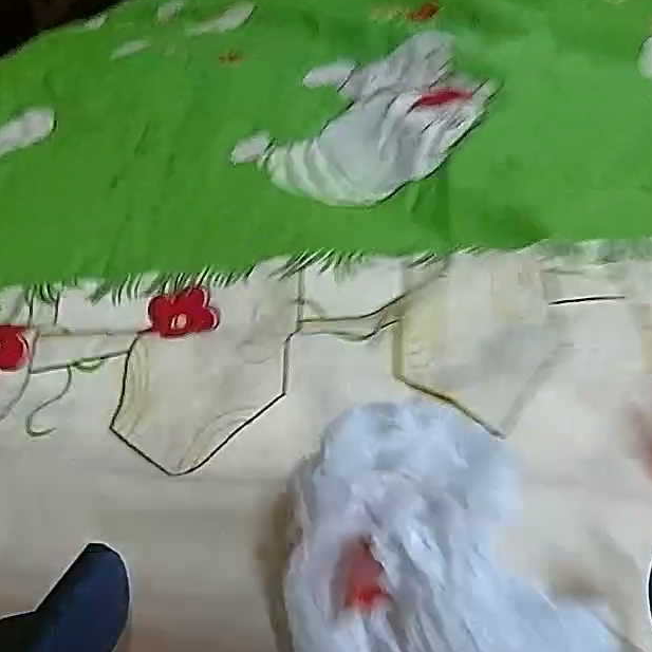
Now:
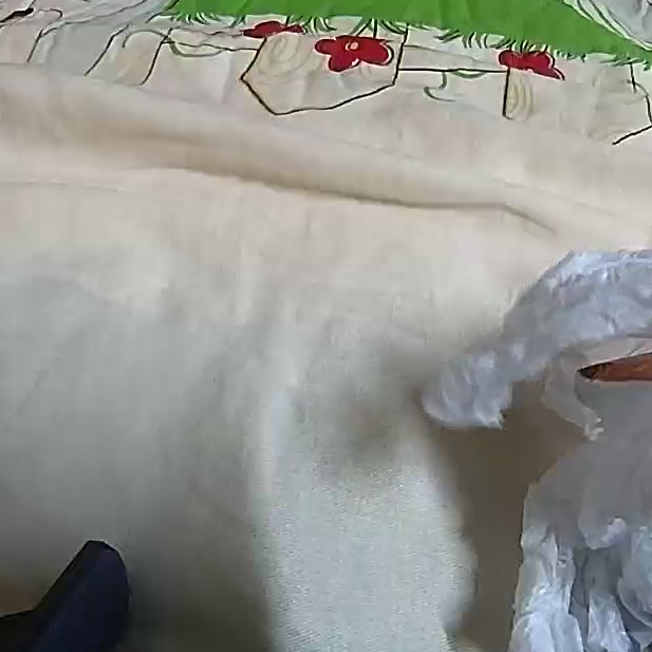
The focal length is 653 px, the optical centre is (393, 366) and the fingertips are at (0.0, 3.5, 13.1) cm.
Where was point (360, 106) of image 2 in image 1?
out of view
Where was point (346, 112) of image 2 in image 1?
out of view
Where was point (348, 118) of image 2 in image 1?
out of view
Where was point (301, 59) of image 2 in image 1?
out of view
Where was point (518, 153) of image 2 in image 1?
[85, 514]
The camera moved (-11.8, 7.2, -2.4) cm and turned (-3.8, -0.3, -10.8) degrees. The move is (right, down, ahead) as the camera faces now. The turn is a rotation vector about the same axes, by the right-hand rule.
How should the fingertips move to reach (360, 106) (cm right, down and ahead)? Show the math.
Match in image 1: out of view, so can't triangulate
Depth ~ 19.3 cm
Right of the camera ~ -1.0 cm
Down from the camera ~ -8.2 cm
Offset = (right, down, depth) - fingertips = (-1.0, -8.2, 19.3) - (0.0, 3.5, 13.1) = (-1.0, -11.7, 6.2) cm
Between the fingers? no
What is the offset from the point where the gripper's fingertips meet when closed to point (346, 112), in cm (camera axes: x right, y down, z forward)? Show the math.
Match in image 1: out of view, so can't triangulate
Depth ~ 18.9 cm
Right of the camera ~ -1.5 cm
Down from the camera ~ -7.8 cm
Offset = (right, down, depth) - fingertips = (-1.5, -7.8, 18.9) - (0.0, 3.5, 13.1) = (-1.5, -11.3, 5.8) cm
Between the fingers? no
